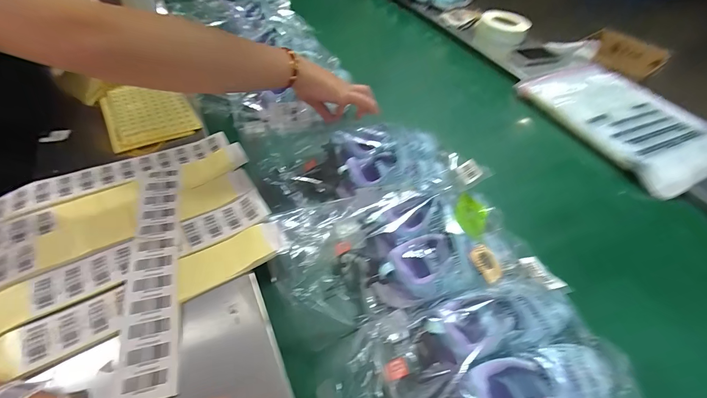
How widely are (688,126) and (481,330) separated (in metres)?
0.747

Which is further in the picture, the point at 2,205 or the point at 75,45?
the point at 2,205

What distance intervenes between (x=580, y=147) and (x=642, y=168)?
0.354ft

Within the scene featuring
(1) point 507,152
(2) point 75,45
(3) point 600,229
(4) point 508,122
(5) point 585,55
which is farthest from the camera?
(5) point 585,55

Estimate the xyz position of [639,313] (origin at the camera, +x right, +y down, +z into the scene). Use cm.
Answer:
(40.9, 16.4, 45.4)

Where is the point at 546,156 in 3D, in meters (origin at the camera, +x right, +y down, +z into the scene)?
(0.388, -0.085, 0.637)

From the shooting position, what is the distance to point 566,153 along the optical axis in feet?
2.117

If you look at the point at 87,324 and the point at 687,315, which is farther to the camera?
the point at 687,315

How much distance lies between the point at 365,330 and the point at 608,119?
719 millimetres

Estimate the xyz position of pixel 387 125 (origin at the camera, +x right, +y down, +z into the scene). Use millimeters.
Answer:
(57, -121, 527)

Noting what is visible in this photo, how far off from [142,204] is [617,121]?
918 millimetres

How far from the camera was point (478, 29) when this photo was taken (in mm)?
972

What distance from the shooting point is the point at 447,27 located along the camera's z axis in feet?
3.207

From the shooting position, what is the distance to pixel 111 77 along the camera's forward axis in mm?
350

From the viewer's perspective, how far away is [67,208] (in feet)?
1.377

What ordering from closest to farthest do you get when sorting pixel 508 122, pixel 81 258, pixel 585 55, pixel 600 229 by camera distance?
pixel 81 258
pixel 600 229
pixel 508 122
pixel 585 55

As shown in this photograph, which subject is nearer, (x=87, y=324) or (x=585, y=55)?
(x=87, y=324)

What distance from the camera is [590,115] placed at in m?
0.708

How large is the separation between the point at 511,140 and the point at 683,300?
366 mm

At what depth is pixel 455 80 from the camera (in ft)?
2.643

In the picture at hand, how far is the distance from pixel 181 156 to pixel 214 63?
0.616 ft

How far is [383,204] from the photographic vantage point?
16.90 inches

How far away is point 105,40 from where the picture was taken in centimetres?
32.7
